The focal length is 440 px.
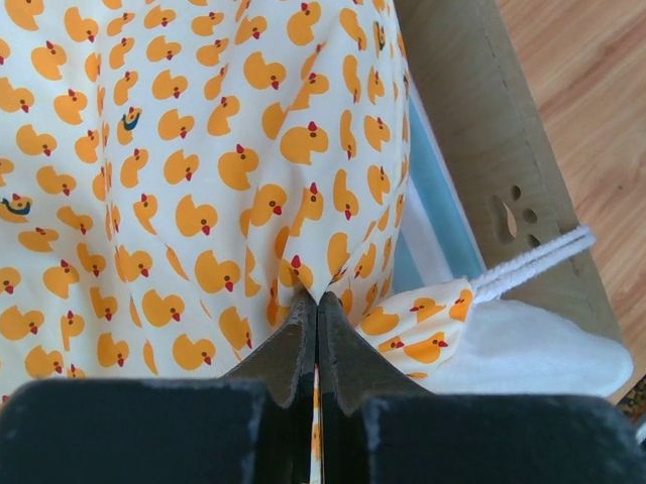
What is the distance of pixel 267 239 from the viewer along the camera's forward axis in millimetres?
149

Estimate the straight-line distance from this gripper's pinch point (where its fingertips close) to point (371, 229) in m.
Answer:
0.03

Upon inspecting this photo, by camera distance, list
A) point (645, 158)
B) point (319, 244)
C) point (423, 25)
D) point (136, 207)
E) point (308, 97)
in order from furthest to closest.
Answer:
point (645, 158), point (423, 25), point (136, 207), point (308, 97), point (319, 244)

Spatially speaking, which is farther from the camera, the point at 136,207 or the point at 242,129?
the point at 136,207

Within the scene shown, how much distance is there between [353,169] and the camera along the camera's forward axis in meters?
0.16

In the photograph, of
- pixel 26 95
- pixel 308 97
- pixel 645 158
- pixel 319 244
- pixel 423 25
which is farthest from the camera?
pixel 645 158

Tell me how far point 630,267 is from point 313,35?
0.40 m

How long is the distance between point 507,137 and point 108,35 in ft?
0.76

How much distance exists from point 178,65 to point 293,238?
0.434ft

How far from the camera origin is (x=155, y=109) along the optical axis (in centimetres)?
20.9

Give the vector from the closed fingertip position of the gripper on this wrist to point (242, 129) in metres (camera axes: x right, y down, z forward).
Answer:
(-0.031, -0.064, 0.028)

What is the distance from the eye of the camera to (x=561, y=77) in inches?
16.06

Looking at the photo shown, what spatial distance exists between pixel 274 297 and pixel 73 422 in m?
0.12

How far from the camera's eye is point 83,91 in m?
0.24

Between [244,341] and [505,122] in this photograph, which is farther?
[505,122]

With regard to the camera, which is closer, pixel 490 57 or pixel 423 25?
pixel 490 57

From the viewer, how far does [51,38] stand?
0.23m

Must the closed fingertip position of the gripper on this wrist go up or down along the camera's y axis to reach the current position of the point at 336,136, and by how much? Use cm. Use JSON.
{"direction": "up", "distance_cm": 5.7}

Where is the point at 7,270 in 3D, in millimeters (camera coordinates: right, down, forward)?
(-153, 14, 208)

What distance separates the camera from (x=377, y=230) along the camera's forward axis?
15.9cm

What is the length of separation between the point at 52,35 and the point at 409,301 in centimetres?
23.4

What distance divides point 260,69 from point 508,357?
0.16 m

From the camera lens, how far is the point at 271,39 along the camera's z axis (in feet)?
0.60

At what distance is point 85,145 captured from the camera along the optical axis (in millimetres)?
238

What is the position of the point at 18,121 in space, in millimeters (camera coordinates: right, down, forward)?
(-163, -64, 231)

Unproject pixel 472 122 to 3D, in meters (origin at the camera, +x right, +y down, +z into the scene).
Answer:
(0.092, -0.073, 0.268)

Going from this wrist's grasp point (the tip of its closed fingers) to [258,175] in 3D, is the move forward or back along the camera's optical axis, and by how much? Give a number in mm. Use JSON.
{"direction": "forward", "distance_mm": 19}
